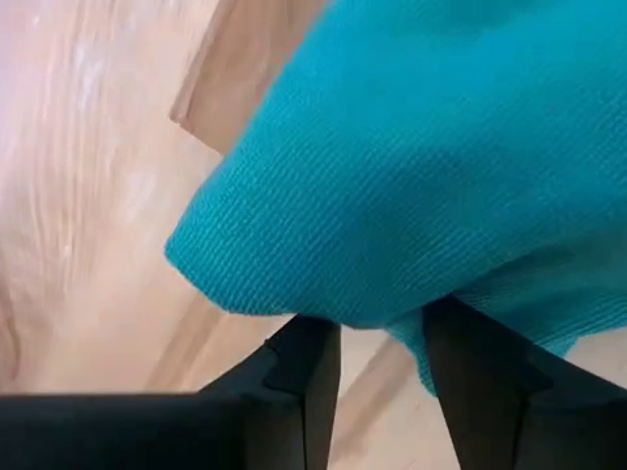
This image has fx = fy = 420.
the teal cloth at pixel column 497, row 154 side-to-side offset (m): 0.019 to the right
